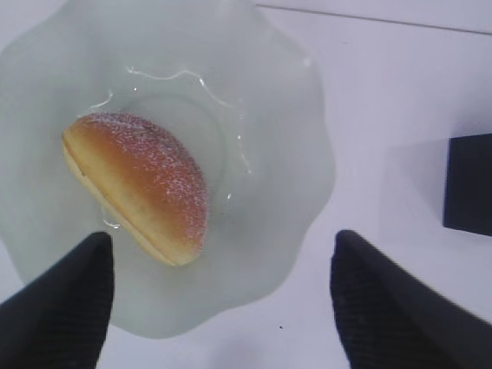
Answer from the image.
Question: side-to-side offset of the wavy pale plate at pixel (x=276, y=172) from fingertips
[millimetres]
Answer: Centering the tool tip on the wavy pale plate calls for a sideways translation of 40 mm right.

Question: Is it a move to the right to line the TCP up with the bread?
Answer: no

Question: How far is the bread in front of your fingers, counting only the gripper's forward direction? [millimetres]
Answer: Depth-wise, along the approach, the bread lies in front of the fingers by 120 mm.

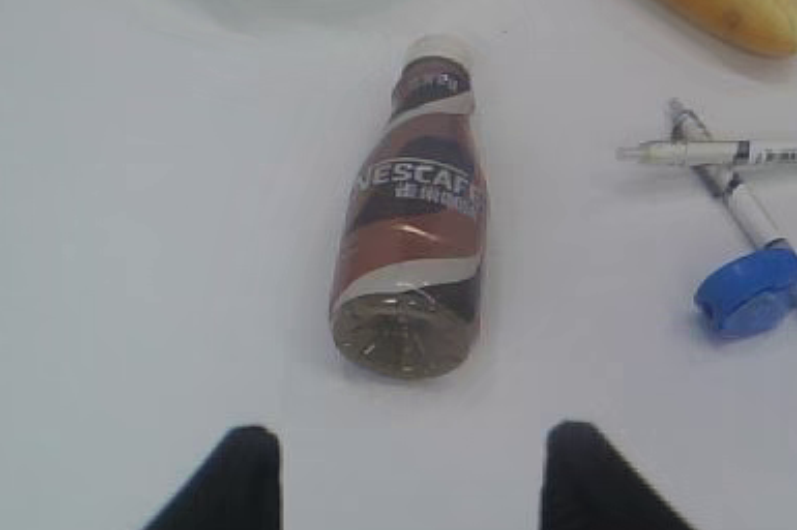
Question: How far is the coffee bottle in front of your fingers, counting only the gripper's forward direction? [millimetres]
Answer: Depth-wise, along the approach, the coffee bottle lies in front of the fingers by 261 mm.

